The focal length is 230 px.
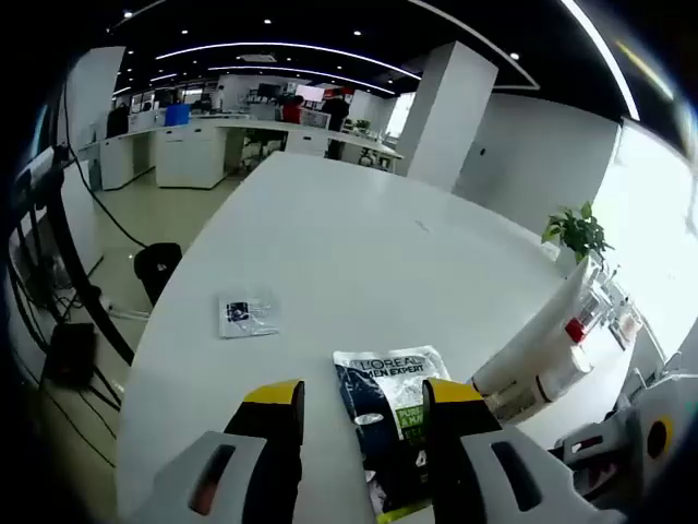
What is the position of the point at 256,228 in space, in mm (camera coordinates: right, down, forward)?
(-165, -76, 338)

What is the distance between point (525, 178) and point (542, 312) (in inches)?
119.34

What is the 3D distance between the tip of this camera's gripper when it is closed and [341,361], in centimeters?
8.3

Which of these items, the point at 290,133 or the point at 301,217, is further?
the point at 290,133

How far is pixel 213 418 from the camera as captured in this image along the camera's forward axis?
0.409 feet

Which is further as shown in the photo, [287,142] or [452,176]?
[452,176]

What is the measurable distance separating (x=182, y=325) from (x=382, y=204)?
531 millimetres

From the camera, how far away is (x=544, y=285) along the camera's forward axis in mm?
545

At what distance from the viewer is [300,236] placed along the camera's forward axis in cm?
35.4

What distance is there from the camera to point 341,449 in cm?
13.9

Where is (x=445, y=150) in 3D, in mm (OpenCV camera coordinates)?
(1024, -1510, 2334)

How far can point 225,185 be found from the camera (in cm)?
220.7

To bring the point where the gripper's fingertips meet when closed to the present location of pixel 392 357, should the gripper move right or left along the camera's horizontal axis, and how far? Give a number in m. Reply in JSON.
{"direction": "right", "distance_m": 0.035}

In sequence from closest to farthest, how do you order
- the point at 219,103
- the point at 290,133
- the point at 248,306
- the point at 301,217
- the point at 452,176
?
the point at 248,306
the point at 301,217
the point at 290,133
the point at 452,176
the point at 219,103

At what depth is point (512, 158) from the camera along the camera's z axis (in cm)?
227.1

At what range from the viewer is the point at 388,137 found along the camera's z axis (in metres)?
4.253

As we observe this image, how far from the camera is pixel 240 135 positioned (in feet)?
7.647

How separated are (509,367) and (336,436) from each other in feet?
0.487

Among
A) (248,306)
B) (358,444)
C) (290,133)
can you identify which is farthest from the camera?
(290,133)

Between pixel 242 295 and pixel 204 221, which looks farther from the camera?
pixel 204 221

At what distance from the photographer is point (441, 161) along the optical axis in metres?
2.418

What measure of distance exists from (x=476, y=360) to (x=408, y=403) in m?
0.119

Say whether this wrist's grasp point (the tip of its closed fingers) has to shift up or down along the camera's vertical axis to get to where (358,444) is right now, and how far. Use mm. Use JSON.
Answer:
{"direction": "down", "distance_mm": 81}

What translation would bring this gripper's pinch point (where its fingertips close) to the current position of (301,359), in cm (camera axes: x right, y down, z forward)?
(-5.0, 2.5, 7.0)

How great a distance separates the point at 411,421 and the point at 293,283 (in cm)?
19.8

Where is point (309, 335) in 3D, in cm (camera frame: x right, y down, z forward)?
(-5.0, 5.8, 21.8)

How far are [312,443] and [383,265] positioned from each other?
10.53 inches
